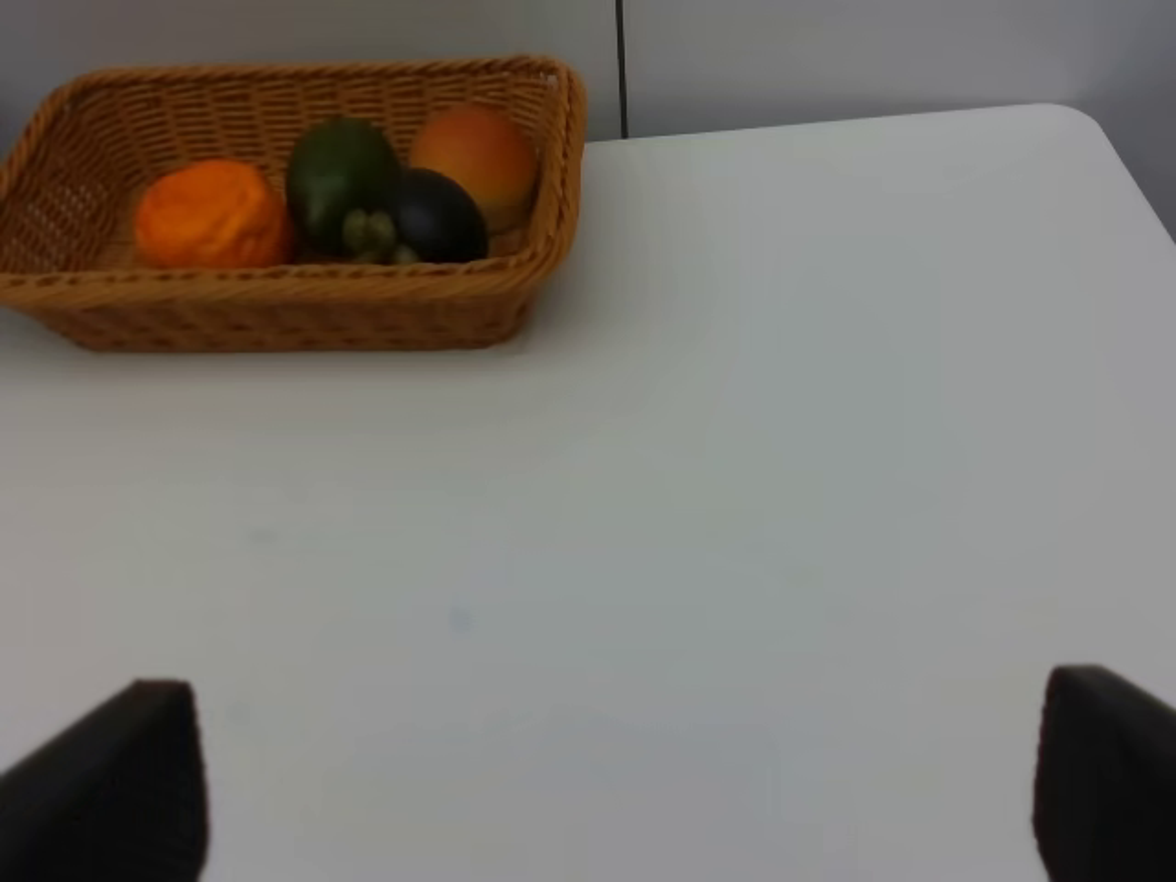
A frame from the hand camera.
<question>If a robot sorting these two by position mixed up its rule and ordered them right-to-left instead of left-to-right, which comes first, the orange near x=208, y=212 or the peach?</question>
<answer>the peach</answer>
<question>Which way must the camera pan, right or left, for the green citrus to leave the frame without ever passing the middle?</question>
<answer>right</answer>
